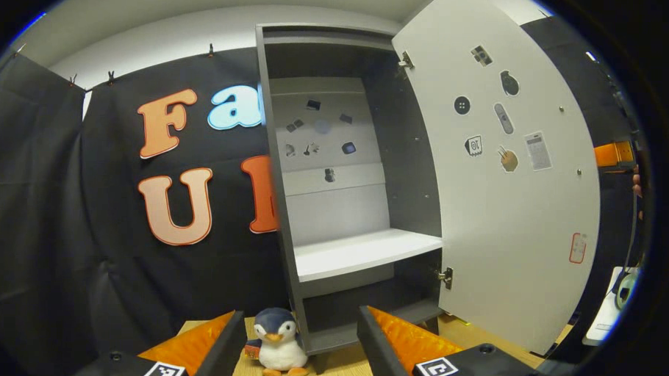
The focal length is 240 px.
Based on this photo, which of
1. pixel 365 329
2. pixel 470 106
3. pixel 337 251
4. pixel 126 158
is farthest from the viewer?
pixel 126 158

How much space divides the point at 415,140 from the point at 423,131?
0.05m

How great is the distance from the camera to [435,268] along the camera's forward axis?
1.724 feet

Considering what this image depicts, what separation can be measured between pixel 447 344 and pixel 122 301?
42.73 inches

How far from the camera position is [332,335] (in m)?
0.44

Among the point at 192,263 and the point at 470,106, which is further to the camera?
the point at 192,263

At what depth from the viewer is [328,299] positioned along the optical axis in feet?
2.05

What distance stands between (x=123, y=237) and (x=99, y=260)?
16.4cm

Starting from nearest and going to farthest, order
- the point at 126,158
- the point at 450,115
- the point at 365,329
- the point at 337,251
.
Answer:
the point at 365,329, the point at 450,115, the point at 337,251, the point at 126,158

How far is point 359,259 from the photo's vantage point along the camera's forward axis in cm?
44.7

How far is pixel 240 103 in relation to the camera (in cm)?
87.7

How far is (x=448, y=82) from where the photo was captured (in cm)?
40.9

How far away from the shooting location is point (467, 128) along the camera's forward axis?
39.7 centimetres

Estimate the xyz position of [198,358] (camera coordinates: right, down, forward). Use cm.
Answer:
(-5.9, 8.9, 6.7)

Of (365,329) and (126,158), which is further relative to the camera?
(126,158)

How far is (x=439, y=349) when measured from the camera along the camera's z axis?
80 mm

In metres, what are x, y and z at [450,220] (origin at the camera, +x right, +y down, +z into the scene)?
(0.262, 0.076, 0.479)

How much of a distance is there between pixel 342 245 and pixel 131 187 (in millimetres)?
854

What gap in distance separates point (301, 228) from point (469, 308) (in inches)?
20.64

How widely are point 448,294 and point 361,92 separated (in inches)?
30.39

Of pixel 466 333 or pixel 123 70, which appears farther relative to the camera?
pixel 123 70

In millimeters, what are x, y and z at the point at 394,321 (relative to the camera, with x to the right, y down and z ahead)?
(40, 88, 117)

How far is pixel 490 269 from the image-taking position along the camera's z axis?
0.36 metres
